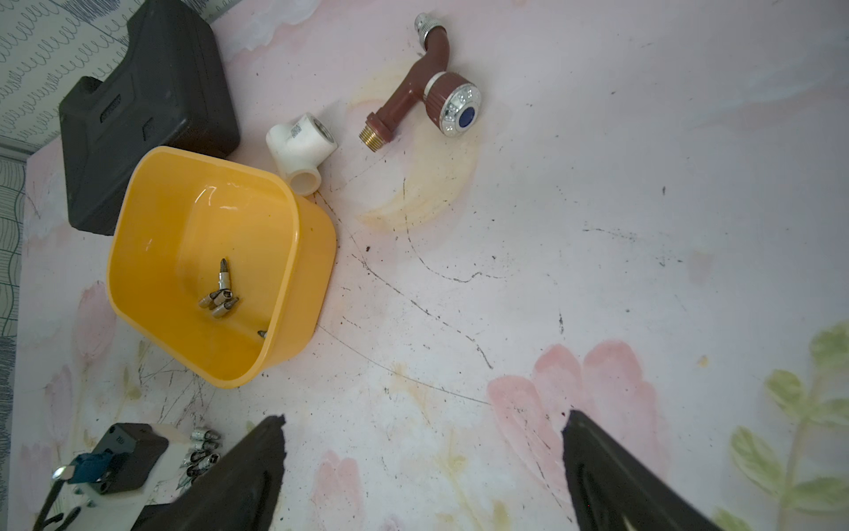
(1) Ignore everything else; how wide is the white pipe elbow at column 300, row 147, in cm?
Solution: 5.8 centimetres
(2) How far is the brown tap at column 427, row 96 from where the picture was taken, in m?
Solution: 0.229 metres
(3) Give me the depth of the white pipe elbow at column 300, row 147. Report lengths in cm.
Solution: 26.9 centimetres
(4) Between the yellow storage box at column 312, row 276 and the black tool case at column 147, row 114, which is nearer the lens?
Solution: the yellow storage box
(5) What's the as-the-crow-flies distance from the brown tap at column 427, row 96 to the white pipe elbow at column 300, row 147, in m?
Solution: 0.123 metres
